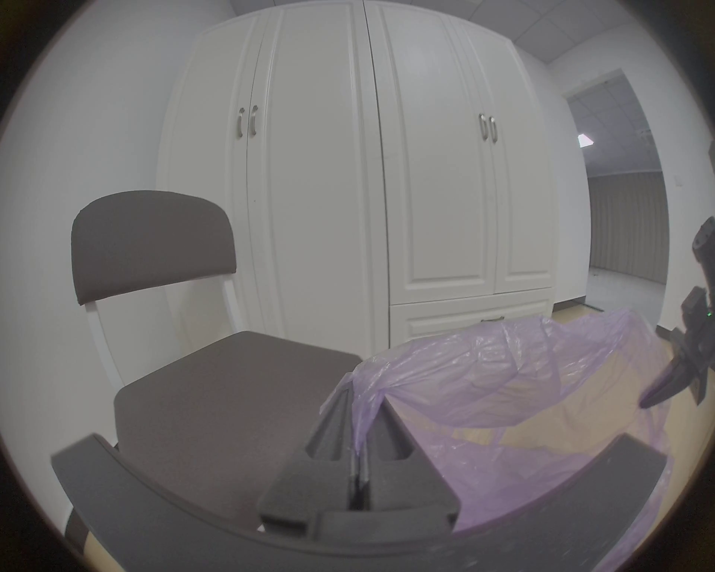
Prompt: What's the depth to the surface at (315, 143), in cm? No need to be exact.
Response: Around 47 centimetres.

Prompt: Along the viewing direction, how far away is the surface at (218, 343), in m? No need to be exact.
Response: Around 0.38 metres.

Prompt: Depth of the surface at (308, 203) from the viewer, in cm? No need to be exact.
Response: Around 51 centimetres.

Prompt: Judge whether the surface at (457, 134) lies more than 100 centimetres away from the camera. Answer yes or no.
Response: No.

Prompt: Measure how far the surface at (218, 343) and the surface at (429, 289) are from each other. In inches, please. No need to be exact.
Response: Around 24 inches.

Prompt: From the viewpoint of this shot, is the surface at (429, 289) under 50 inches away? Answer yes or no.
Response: Yes.

